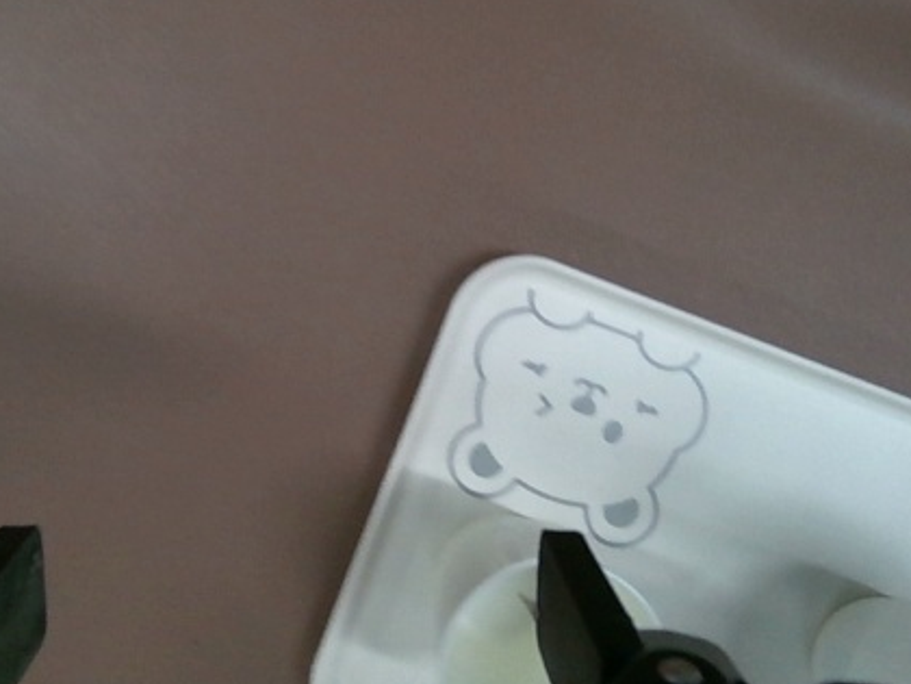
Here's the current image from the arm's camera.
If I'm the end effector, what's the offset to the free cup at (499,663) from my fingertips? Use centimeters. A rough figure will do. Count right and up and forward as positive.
[6, -8, 10]

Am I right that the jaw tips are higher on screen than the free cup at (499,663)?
yes

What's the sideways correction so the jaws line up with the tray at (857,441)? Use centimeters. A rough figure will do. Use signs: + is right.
23

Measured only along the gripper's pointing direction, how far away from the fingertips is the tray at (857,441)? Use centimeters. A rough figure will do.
19

